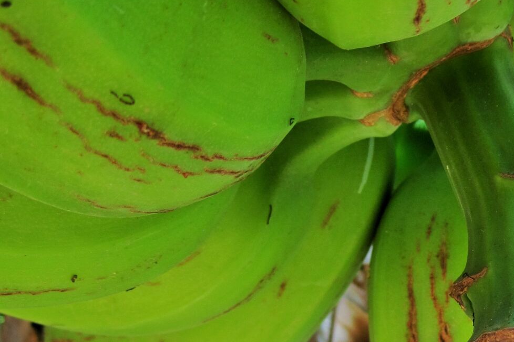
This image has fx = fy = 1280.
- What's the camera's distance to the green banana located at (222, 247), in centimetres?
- It's 43.8 cm away.
